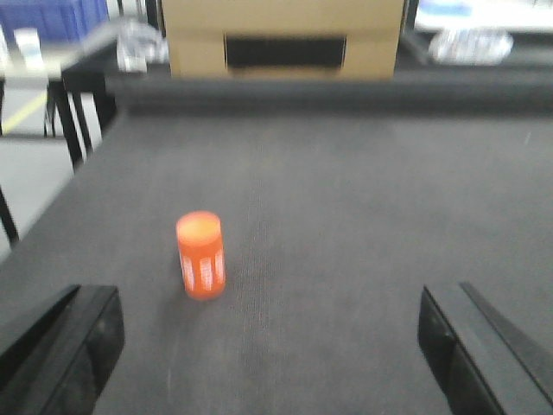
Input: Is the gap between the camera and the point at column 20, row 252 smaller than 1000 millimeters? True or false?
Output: True
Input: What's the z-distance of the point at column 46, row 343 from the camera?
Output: 90 millimeters
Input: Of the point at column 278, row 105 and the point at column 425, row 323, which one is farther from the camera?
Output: The point at column 278, row 105
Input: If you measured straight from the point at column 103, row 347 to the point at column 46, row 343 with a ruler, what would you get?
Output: 13 millimeters
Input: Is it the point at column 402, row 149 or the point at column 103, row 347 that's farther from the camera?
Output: The point at column 402, row 149
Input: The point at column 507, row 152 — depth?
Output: 772 millimeters
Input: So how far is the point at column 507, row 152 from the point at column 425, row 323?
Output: 783 millimeters
